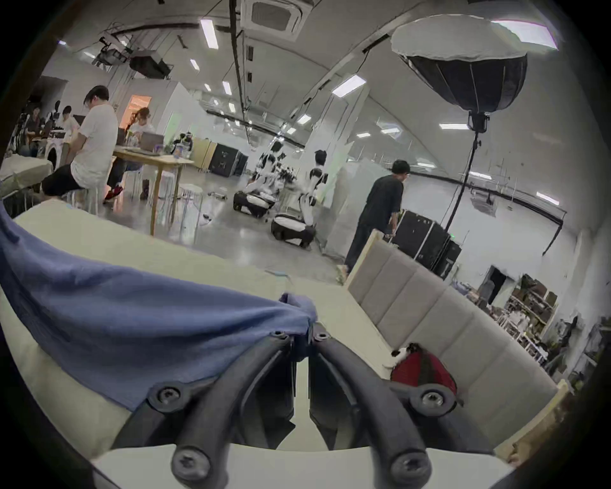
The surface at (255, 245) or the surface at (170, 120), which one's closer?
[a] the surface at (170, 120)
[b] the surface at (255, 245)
b
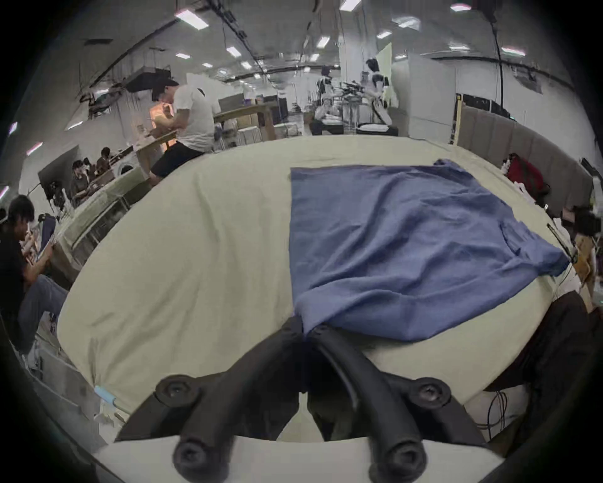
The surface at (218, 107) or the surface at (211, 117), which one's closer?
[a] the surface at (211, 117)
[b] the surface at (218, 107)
a
